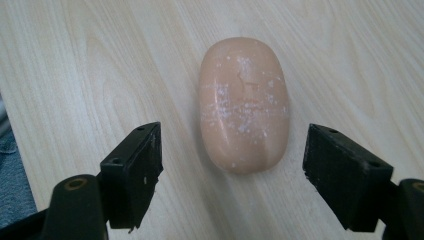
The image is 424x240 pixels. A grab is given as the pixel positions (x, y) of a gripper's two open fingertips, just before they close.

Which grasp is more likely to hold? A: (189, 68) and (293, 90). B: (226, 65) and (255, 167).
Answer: A

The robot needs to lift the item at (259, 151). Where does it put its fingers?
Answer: [[182, 105], [295, 107]]

